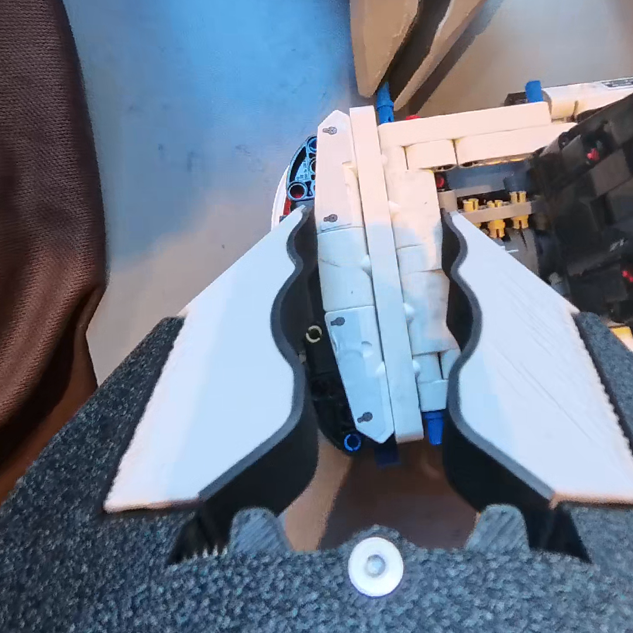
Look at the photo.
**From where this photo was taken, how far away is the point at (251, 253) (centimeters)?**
around 12 cm

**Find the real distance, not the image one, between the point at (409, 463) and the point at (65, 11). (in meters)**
around 0.23 m

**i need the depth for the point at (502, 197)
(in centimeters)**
around 15 cm

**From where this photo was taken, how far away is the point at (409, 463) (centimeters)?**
around 18 cm

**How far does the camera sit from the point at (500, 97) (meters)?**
around 0.18 m

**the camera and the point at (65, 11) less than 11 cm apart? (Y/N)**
N

